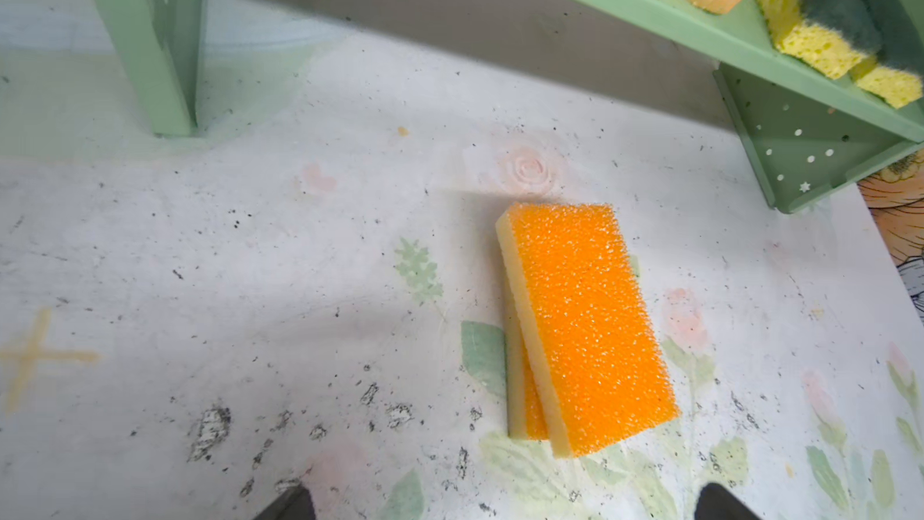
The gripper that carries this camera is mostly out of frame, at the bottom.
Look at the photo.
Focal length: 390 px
Check whether the orange-topped sponge @ (600, 376) lies right of the TCP.
A: Yes
B: No
A
Forward distance along the tool axis, fingertips to the orange-topped sponge @ (600, 376)?
A: 15.3 cm
B: 8.7 cm
B
